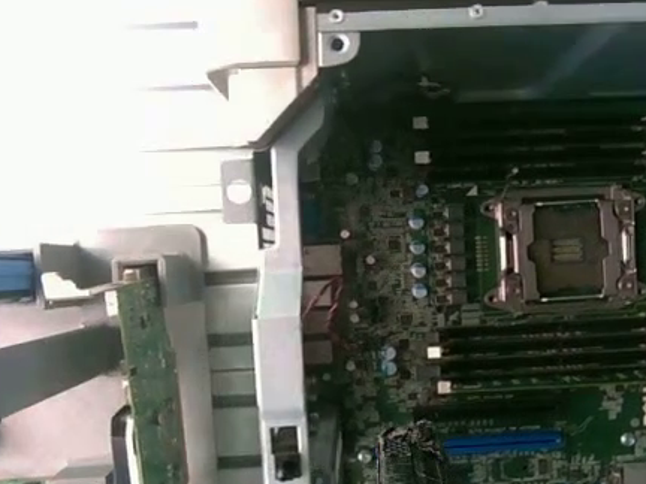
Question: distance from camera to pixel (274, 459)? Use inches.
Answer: Maybe 8.2 inches.

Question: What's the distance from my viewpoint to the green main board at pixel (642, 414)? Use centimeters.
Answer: Looks like 34.3 centimeters.

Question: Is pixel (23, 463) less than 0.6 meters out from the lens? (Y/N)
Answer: Y

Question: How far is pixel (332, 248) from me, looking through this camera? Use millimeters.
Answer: Roughly 330 millimeters.

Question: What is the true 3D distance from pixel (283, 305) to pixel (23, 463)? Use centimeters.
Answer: approx 27.0 centimeters

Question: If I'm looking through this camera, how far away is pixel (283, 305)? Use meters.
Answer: It's about 0.213 meters away.

